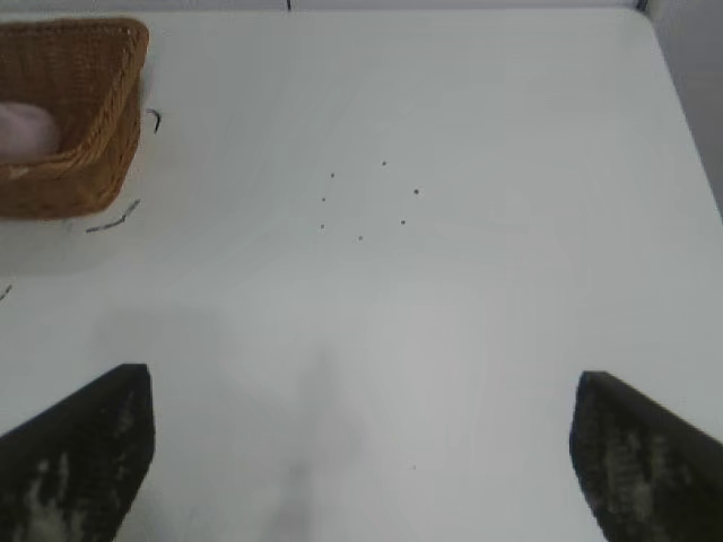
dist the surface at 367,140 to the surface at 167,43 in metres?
0.270 m

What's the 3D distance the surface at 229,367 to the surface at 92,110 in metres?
0.312 m

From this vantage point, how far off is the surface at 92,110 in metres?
0.542 m

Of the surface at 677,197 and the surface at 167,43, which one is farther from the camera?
The surface at 167,43

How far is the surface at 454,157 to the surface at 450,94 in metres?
0.090 m

